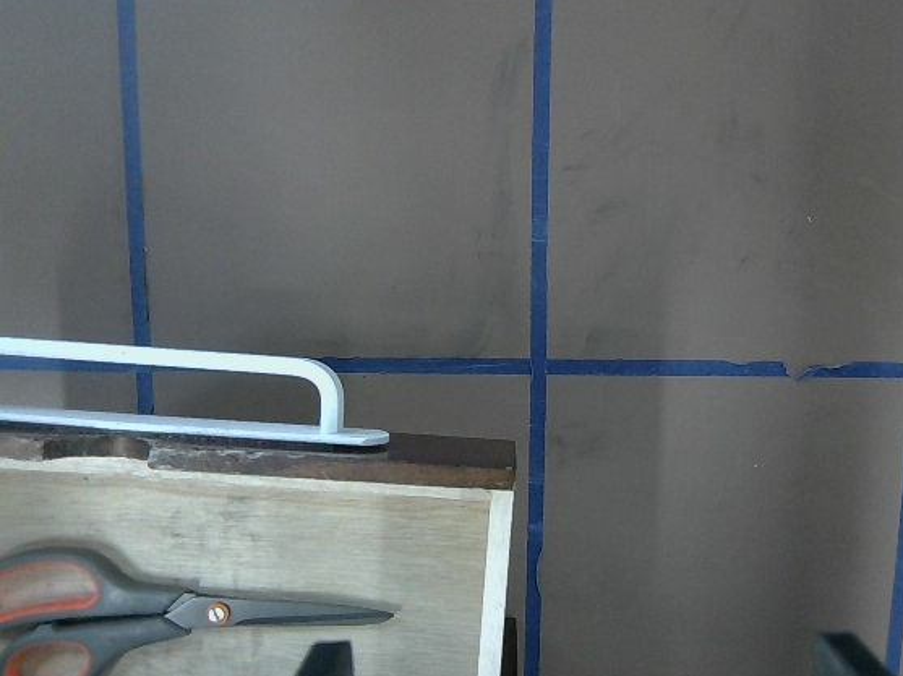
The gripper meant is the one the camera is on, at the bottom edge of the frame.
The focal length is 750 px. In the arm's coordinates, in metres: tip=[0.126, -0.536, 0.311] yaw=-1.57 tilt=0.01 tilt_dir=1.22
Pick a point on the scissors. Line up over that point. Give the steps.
Scissors: pixel (98, 620)
Where the gripper would land: (546, 424)
Gap right in the picture ≈ -0.214 m
Gap up in the picture ≈ -0.069 m
Picture right, in the arm's axes = (cos(yaw), sin(yaw)) = (cos(-1.57), sin(-1.57)) = (0.001, -1.000)
Picture up, in the arm's axes = (-sin(yaw), cos(yaw)) = (1.000, 0.001)
Move = gap right × picture right + gap up × picture up = -0.214 × (0.001, -1.000) + (-0.069) × (1.000, 0.001) = (-0.069, 0.214) m
New position = tip + move = (0.126, -0.536) + (-0.069, 0.214) = (0.057, -0.322) m
Length of the move = √((-0.069)² + 0.214²) = 0.225 m
Already lined up (within 0.02 m)? 0.225 ≥ 0.02, so no
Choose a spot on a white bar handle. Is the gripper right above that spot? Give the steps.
White bar handle: pixel (180, 359)
Where the gripper would land: (546, 424)
Gap right in the picture ≈ -0.153 m
Gap up in the picture ≈ 0.055 m
Picture right, in the arm's axes = (cos(yaw), sin(yaw)) = (cos(-1.57), sin(-1.57)) = (0.001, -1.000)
Picture up, in the arm's axes = (-sin(yaw), cos(yaw)) = (1.000, 0.001)
Move = gap right × picture right + gap up × picture up = -0.153 × (0.001, -1.000) + 0.055 × (1.000, 0.001) = (0.055, 0.153) m
New position = tip + move = (0.126, -0.536) + (0.055, 0.153) = (0.181, -0.383) m
Length of the move = √(0.055² + 0.153²) = 0.163 m
Lined up (within 0.02 m)? 0.163 ≥ 0.02, so no
